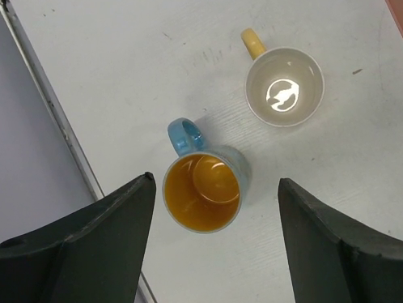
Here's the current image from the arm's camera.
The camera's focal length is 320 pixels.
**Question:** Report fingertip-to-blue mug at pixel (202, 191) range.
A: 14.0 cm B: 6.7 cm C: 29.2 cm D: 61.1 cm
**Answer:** C: 29.2 cm

